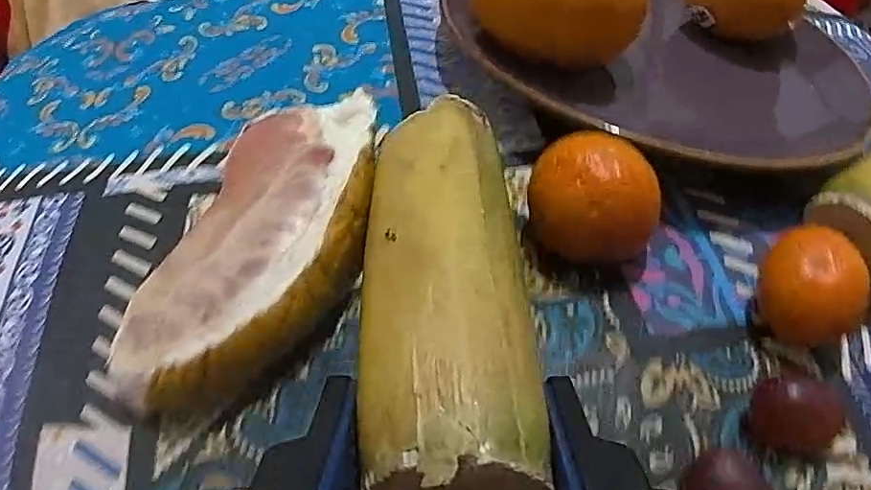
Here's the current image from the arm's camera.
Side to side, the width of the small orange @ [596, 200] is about 3.6cm.
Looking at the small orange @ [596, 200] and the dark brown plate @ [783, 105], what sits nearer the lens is the small orange.
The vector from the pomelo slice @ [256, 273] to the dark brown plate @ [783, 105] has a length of 21.6cm.
